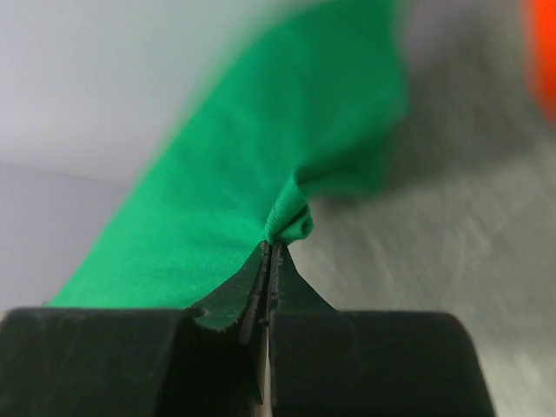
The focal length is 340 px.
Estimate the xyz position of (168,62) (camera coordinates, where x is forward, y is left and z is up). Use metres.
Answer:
(0.507, 0.175, 0.215)

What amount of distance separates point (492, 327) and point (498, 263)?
0.064 metres

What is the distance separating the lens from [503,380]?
1.063 feet

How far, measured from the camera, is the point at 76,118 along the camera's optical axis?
0.634 metres

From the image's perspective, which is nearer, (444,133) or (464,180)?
(464,180)

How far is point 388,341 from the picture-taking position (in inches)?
1.27

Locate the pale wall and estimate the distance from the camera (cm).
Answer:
(96, 78), 53.3 cm

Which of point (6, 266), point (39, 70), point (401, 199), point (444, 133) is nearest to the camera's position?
point (444, 133)

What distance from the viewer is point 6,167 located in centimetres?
81.2

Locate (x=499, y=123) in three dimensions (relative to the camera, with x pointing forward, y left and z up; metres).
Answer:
(0.361, -0.230, 0.089)

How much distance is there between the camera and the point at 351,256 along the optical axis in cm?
52.2

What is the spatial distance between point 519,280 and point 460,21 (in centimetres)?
31.4

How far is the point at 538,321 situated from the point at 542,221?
91 mm

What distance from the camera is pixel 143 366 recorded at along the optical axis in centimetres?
3.1

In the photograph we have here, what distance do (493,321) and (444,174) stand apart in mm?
170

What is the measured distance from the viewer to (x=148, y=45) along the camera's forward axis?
474 millimetres

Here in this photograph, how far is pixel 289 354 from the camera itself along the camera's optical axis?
0.031 meters

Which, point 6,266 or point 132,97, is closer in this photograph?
point 132,97
